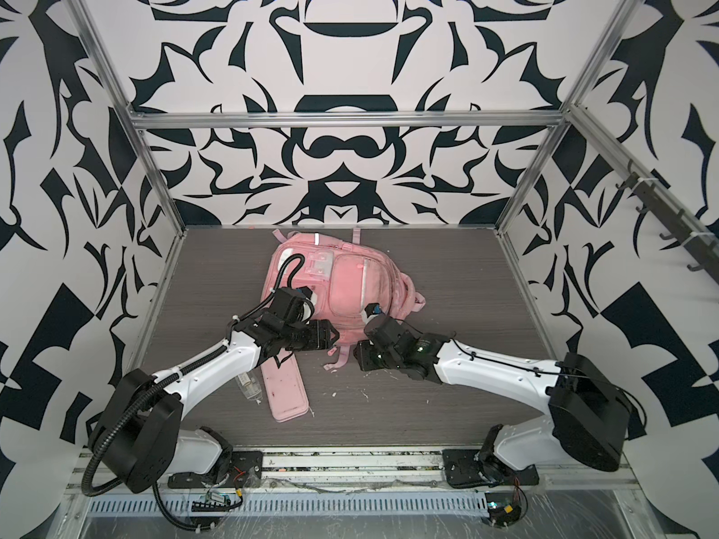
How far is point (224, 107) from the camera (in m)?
0.94
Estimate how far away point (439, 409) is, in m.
0.85
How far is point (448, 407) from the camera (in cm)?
84.4
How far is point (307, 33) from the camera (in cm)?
80.4
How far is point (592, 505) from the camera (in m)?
0.72
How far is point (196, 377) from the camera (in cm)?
48.3
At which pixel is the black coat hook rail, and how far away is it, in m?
(707, 255), 0.560 m
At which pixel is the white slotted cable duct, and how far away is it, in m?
(419, 503), 0.718 m
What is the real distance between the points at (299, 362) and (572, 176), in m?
0.90
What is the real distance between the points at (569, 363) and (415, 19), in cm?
77.7
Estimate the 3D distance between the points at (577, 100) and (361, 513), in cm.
114.1
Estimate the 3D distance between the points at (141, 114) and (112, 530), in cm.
98.4
